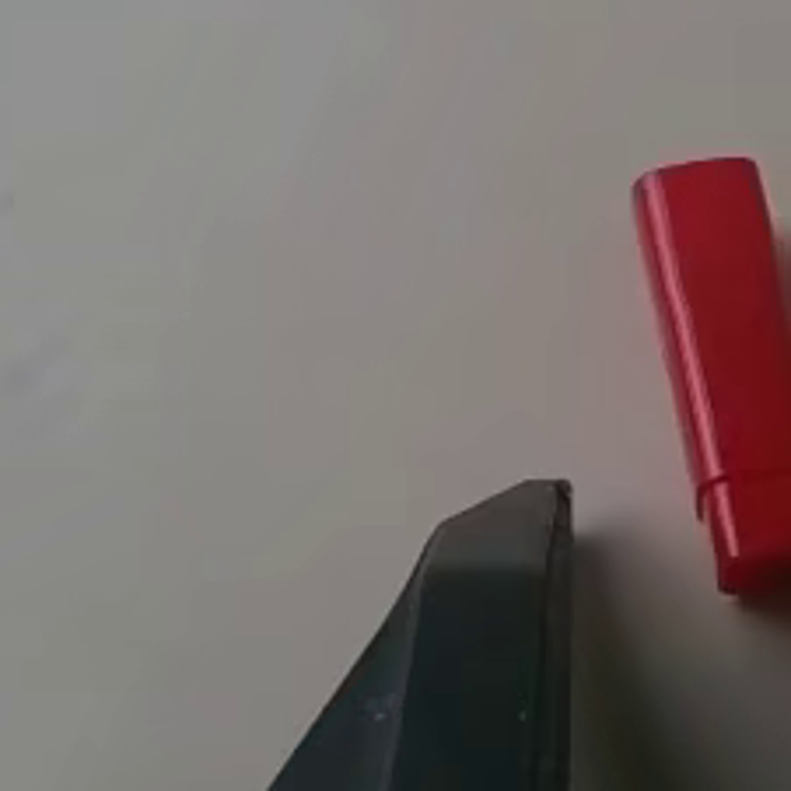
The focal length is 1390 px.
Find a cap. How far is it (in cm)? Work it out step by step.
Pixel: (733, 376)
Endpoints: (688, 163), (786, 586)
Size in the image = √((786 - 688)² + (586 - 163)²) = 434 px
Physical size ≈ 3.2 cm
Distance from the camera = focal length · physical size / size in the image = 1390 · 3.2 / 434 = 10.2 cm
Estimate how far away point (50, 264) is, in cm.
12.1
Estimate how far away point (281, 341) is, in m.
0.11
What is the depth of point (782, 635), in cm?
10.0
